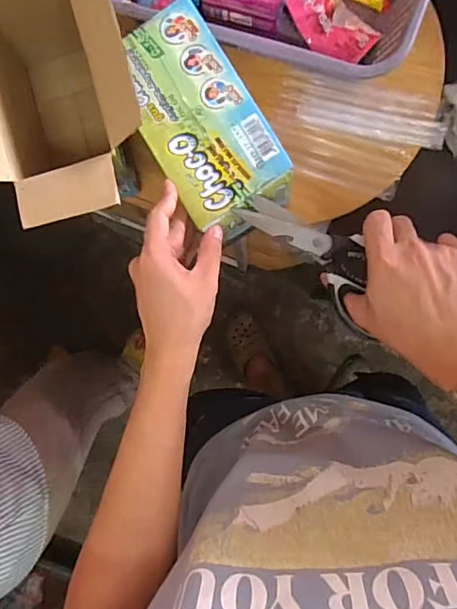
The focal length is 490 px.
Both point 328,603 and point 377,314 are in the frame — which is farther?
point 377,314

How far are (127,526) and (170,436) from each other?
7.6 centimetres

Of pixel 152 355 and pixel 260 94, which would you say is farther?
pixel 260 94

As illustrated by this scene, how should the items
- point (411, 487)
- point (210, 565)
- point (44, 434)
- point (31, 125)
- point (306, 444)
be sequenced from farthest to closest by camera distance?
1. point (44, 434)
2. point (31, 125)
3. point (306, 444)
4. point (411, 487)
5. point (210, 565)

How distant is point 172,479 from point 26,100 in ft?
1.566

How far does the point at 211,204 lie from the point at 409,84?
1.034 ft

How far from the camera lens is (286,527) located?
0.366m

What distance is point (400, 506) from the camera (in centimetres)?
36.8

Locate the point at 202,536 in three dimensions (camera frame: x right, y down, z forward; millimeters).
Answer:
(-20, 173, 360)

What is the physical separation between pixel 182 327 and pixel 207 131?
18.6 centimetres

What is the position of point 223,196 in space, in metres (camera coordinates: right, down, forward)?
(-0.006, -0.099, 0.456)

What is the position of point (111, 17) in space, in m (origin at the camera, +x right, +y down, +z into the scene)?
(-0.104, -0.252, 0.437)

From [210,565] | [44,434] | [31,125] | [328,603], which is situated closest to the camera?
[328,603]

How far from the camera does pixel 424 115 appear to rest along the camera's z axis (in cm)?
58.5

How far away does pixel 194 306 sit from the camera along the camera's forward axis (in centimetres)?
41.4

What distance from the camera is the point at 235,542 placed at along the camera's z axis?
35.3 cm

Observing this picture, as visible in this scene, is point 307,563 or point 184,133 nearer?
point 307,563

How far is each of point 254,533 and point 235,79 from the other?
0.391 m

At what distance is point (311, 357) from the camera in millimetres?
1402

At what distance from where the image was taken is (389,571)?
0.313 m

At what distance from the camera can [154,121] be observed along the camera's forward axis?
463 millimetres

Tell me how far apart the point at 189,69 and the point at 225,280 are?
2.943 ft

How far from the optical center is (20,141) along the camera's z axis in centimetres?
51.5
